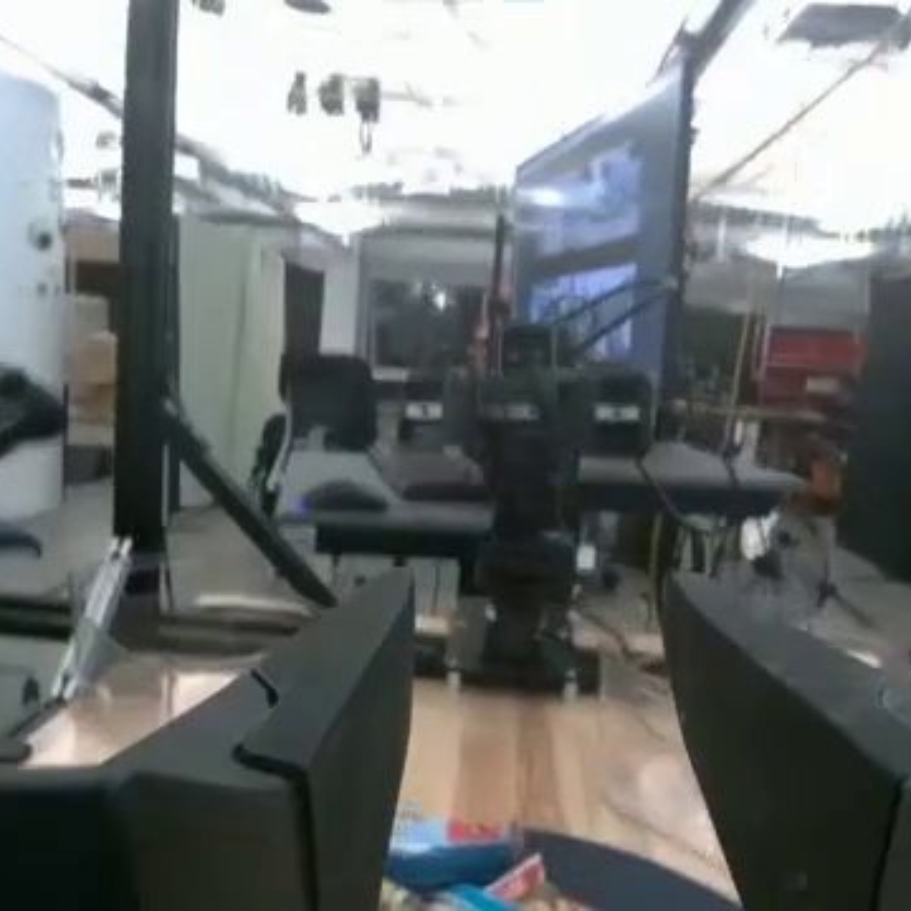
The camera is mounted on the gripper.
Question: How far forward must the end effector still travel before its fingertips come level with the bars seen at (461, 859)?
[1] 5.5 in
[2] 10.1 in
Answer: 2

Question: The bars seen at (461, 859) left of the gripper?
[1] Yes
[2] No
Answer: 1

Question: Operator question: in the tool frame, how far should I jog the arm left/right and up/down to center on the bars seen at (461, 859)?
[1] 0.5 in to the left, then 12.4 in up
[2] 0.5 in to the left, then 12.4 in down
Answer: 2

